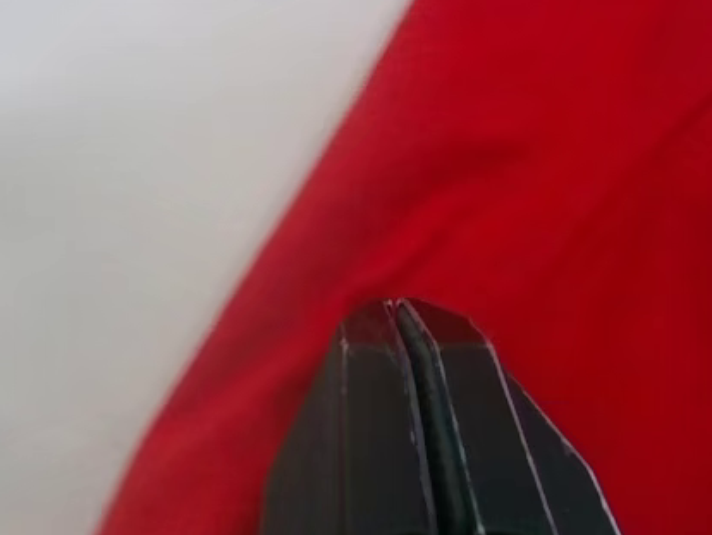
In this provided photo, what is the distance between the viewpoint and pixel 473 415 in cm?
6.6

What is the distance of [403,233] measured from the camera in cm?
9.8

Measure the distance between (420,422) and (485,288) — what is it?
0.037 m

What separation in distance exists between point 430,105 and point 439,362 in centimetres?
4.6

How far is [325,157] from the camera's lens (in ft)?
0.338

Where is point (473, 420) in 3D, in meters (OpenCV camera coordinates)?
(0.011, 0.015, 0.066)

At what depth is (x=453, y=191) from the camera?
0.327 ft

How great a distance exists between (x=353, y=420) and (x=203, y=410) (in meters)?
0.031

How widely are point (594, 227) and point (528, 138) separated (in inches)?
0.65

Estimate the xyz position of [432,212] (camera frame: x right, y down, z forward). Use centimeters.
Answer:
(1.1, -0.8, 9.9)

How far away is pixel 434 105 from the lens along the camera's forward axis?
0.336 ft

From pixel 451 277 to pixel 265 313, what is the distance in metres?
0.027

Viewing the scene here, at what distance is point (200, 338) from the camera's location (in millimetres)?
102

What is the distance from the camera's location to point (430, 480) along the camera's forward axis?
0.201 feet

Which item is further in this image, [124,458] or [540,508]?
[124,458]

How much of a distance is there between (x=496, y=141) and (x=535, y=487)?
0.185 ft

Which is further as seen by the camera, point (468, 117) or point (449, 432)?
point (468, 117)

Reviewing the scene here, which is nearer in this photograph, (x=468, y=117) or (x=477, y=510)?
(x=477, y=510)

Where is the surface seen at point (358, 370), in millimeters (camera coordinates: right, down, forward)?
(0, 11, 71)

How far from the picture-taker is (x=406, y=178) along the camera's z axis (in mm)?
99

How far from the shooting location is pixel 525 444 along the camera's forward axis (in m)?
0.065
